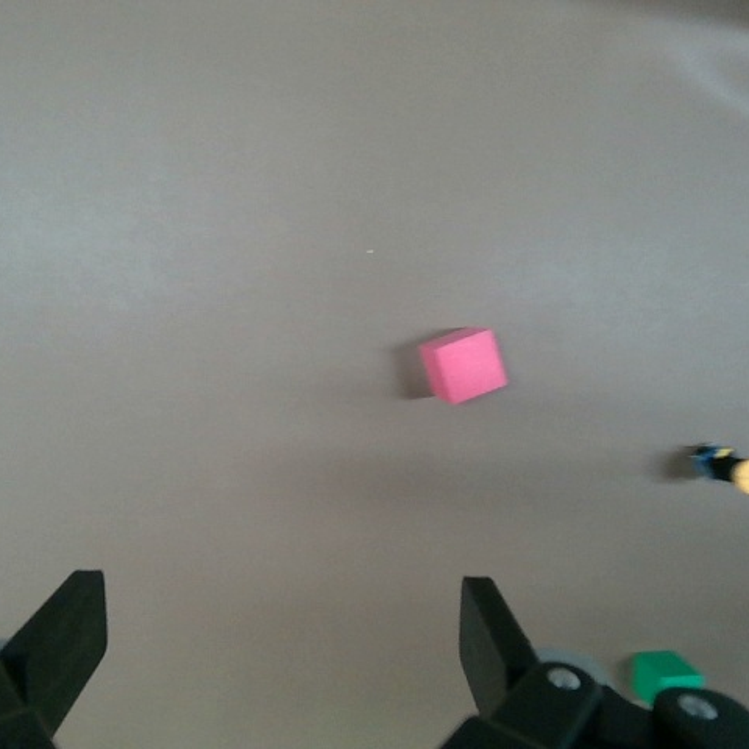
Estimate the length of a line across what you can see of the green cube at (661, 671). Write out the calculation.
Physical span ~ 6.7 cm
Edges: (632, 682), (688, 663)
Span in the image = sqrt((688 - 632)**2 + (682 - 663)**2) = 59 px
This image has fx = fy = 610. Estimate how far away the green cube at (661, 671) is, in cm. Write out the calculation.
Depth = focal length * physical span / span in the image = 610 * 6.7 / 59 = 69.3 cm
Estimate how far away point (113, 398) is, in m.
0.625
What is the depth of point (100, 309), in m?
0.612
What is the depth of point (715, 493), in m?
0.710
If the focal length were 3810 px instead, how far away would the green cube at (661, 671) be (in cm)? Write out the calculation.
Depth = focal length * physical span / span in the image = 3810 * 6.7 / 59 = 432.7 cm
